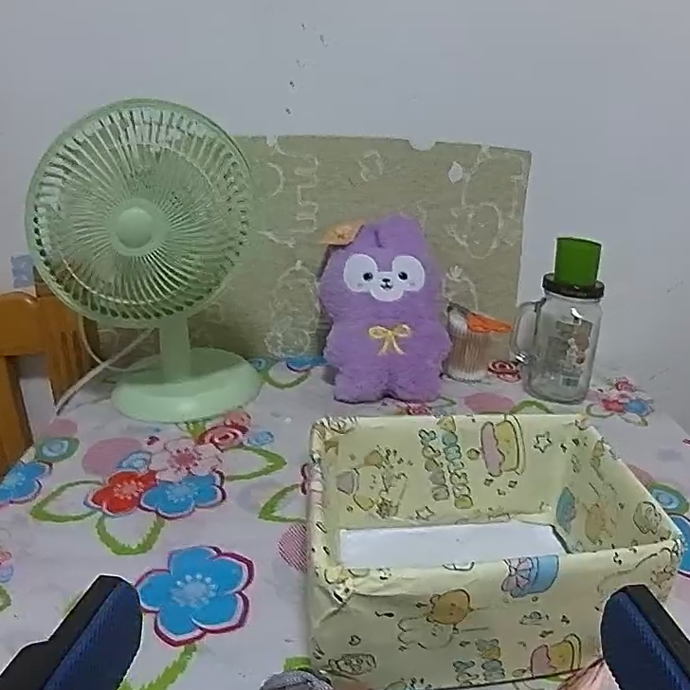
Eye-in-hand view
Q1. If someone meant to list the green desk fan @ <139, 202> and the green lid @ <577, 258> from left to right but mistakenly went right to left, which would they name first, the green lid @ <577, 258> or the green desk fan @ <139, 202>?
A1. the green lid

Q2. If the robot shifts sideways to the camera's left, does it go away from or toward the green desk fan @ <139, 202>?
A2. toward

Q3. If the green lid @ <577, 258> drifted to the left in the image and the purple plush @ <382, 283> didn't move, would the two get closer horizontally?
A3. yes

